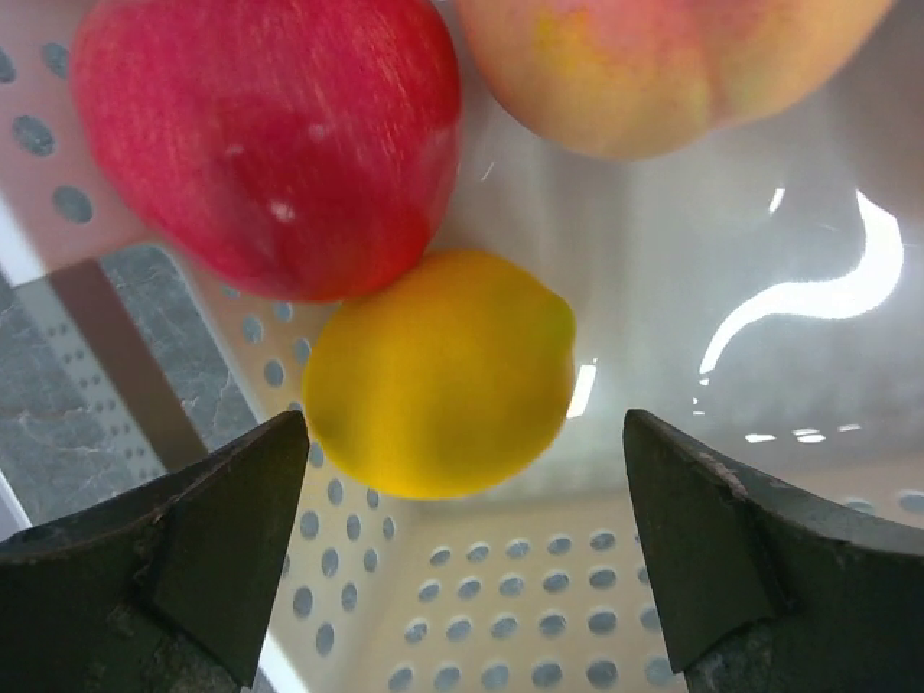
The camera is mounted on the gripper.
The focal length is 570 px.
Viewed in portrait after an anticlockwise quarter-turn, does the white basket at pixel (666,251) lie toward the bottom or top?
=> top
If we cropped this photo down to only its left half, would the part of the white basket at pixel (666,251) still be in it?
=> no
